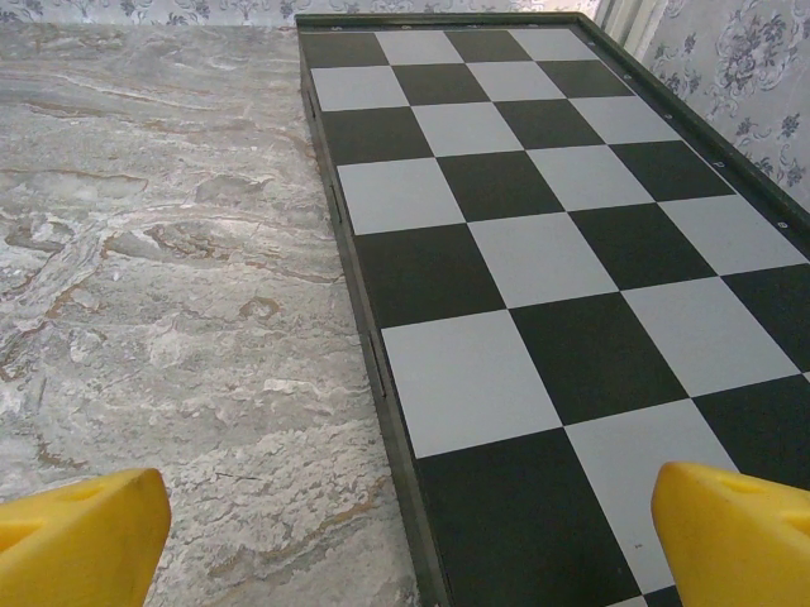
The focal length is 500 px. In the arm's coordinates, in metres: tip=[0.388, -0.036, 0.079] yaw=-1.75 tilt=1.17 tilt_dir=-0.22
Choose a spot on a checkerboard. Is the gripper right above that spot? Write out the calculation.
Checkerboard: at (591, 312)
Going straight down, the gripper lands at: (395, 574)
Gap right in the picture: about 0.059 m
Gap up in the picture: about 0.063 m
Picture right, in the arm's axes = (cos(yaw), sin(yaw)) = (cos(-1.75), sin(-1.75)) = (-0.178, -0.984)
Picture up, in the arm's axes = (-sin(yaw), cos(yaw)) = (0.984, -0.178)
Move = gap right * picture right + gap up * picture up = 0.059 * (-0.178, -0.984) + 0.063 * (0.984, -0.178) = (0.051, -0.069) m
Target = tip + move = (0.388, -0.036) + (0.051, -0.069) = (0.439, -0.105) m
Distance to move = sqrt(0.051^2 + (-0.069)^2) = 0.086 m
Lined up (within 0.02 m)? 0.086 >= 0.02, so no
